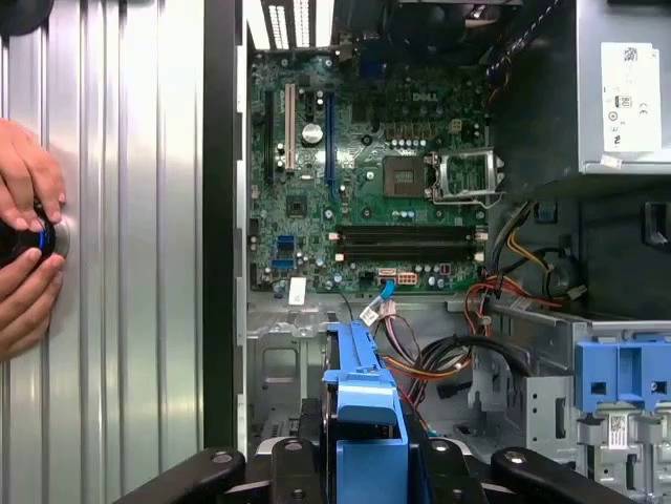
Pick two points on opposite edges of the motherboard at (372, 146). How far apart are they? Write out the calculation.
Real span ≈ 23.1 cm
Endpoints: (371, 291), (373, 63)
Apparent span = √((373 - 371)² + (291 - 63)²) = 228 px
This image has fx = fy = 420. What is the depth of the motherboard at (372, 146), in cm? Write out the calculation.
Distance = focal length · real span / apparent span = 420 · 23.1 / 228 = 42.6 cm
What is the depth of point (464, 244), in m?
0.424
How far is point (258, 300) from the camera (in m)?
0.422
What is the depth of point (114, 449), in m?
0.428
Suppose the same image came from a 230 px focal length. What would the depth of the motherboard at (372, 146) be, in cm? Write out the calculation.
Distance = focal length · real span / apparent span = 230 · 23.1 / 228 = 23.3 cm
